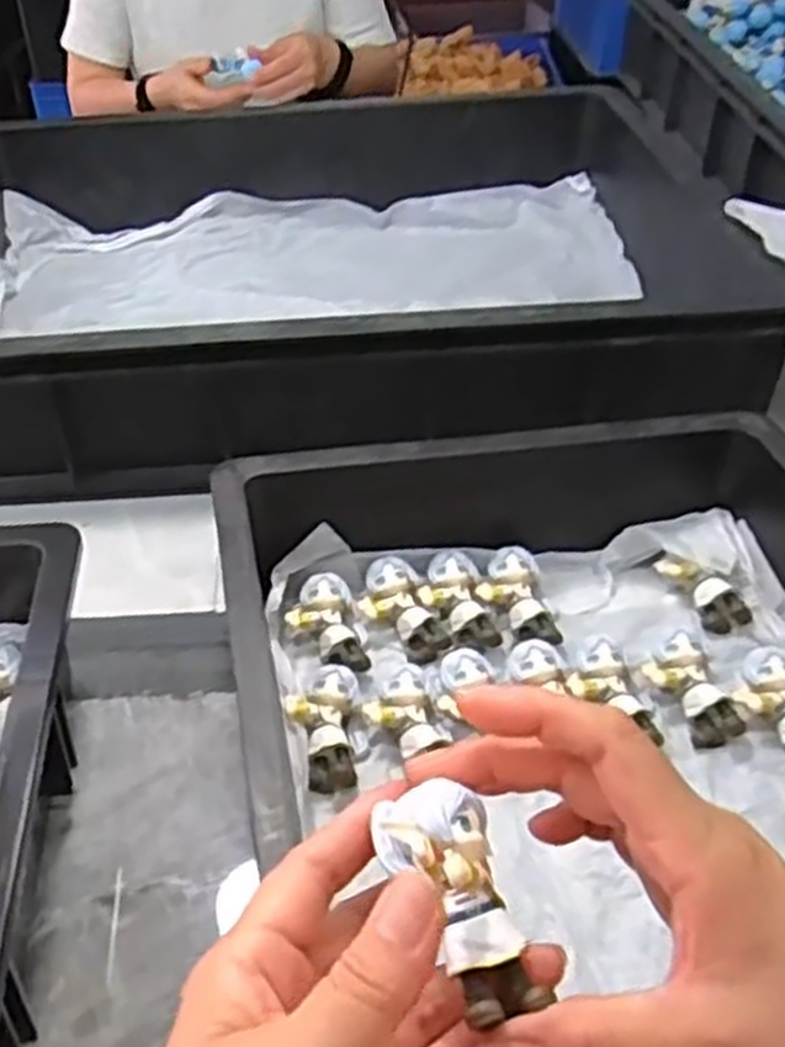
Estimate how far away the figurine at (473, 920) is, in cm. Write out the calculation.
Endpoints: (413, 787), (505, 1022)
Real size ~ 6.8 cm
Size in the image = sqrt((505 - 413)**2 + (1022 - 787)**2) = 252 px
Focal length ~ 980 px
Depth = focal length * real size / size in the image = 980 * 6.8 / 252 = 26.4 cm
